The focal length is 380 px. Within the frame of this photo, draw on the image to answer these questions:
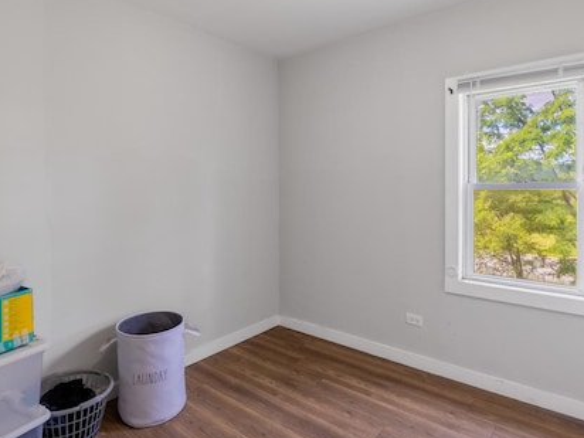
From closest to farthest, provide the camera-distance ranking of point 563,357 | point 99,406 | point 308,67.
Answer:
point 99,406, point 563,357, point 308,67

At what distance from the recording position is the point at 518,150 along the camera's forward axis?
94.0 inches

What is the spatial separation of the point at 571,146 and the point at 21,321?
2871 mm

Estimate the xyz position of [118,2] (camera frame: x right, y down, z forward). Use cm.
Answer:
(-107, -133, 219)

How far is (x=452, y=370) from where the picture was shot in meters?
2.64

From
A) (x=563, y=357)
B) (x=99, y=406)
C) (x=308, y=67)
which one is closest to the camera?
(x=99, y=406)

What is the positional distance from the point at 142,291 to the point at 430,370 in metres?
1.99

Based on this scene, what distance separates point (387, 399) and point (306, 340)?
37.0 inches

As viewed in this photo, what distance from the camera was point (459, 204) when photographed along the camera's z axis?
2.55 metres

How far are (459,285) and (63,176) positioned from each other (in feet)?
8.13

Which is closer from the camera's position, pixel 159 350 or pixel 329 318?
pixel 159 350

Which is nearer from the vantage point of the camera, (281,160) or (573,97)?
(573,97)

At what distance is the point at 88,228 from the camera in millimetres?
2136

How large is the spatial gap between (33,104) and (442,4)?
249cm

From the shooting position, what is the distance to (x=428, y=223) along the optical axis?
2.66 metres

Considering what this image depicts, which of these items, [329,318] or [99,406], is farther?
[329,318]

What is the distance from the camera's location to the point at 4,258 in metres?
1.79

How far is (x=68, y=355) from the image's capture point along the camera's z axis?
6.91 ft

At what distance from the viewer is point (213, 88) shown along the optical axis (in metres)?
2.81

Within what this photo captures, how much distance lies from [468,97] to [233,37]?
1744mm

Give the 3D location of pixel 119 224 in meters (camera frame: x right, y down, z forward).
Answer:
(-1.06, 0.03, 2.30)

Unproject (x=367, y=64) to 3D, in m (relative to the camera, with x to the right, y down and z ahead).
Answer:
(0.56, -1.17, 2.83)

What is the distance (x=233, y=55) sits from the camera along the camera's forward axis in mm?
2947
